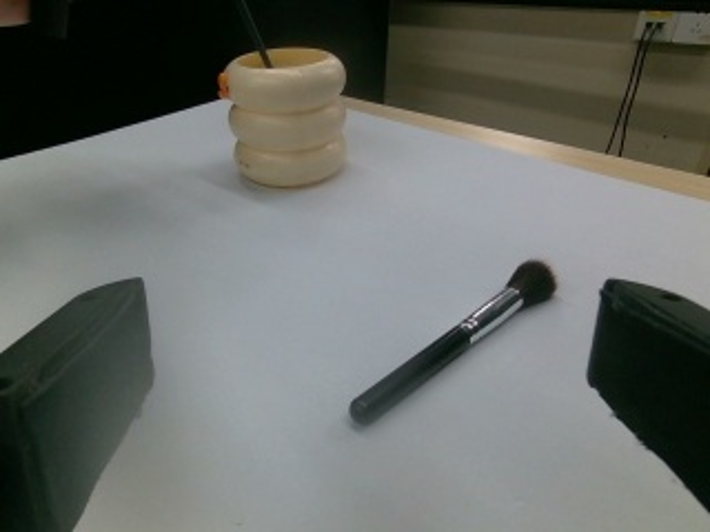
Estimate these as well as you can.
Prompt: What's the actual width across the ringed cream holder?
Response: 0.096 m

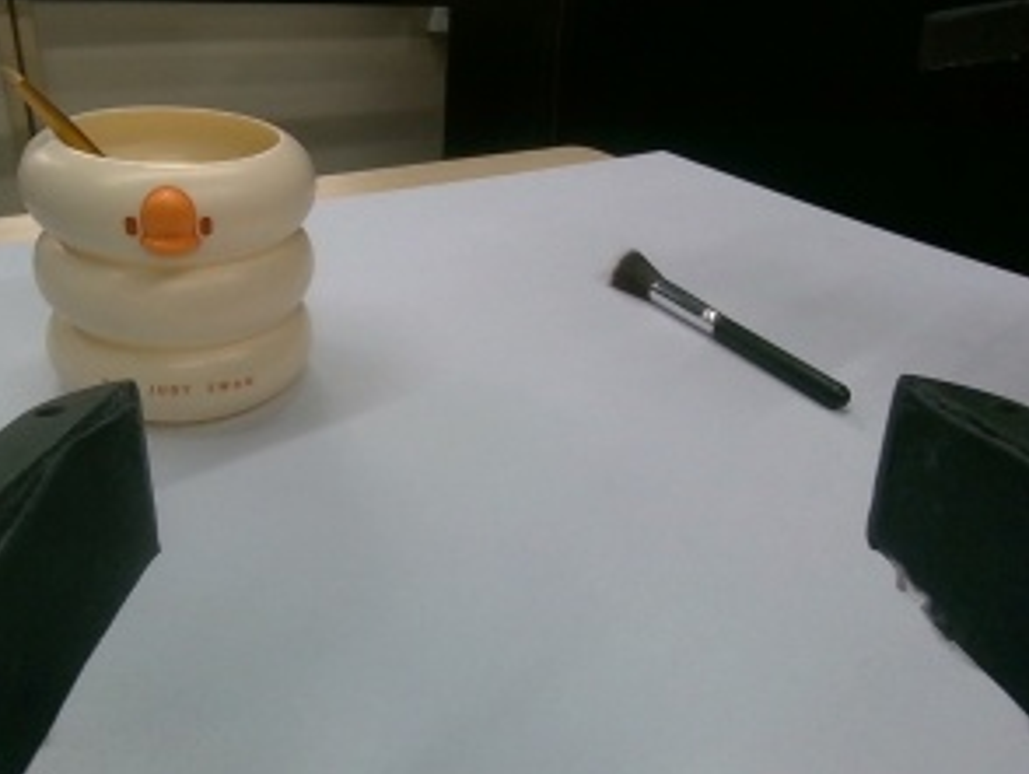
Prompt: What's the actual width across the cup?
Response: 0.098 m

